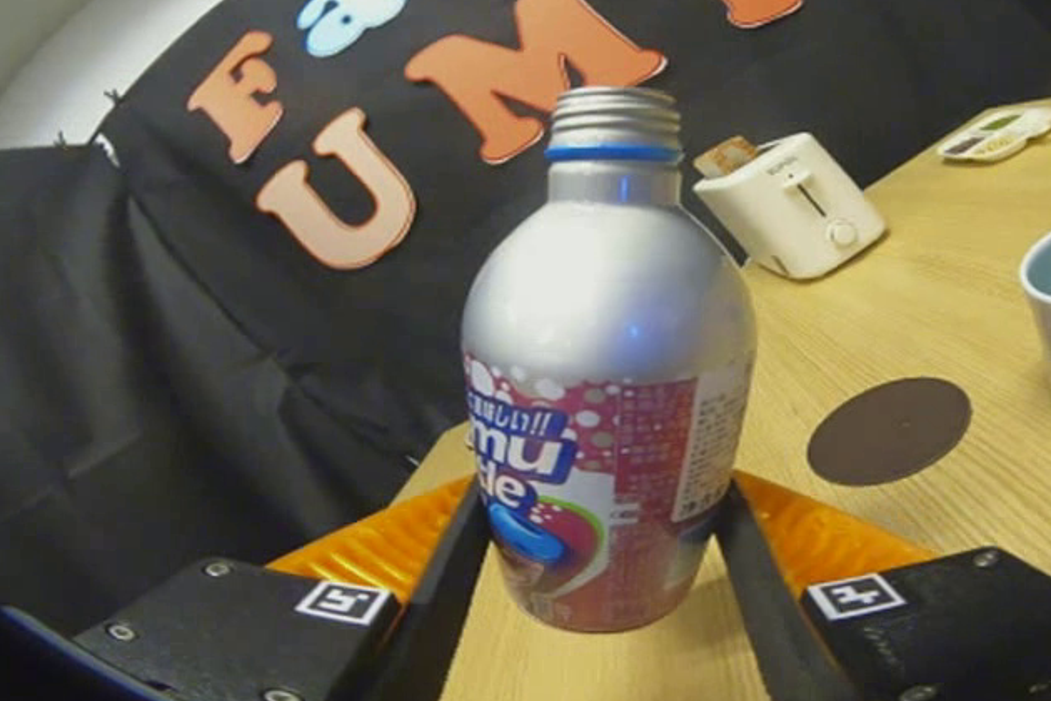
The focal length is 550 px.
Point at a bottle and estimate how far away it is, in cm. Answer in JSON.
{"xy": [608, 369], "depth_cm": 9.4}
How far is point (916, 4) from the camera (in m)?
0.595
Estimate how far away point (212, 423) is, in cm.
76.7
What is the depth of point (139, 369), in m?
0.699
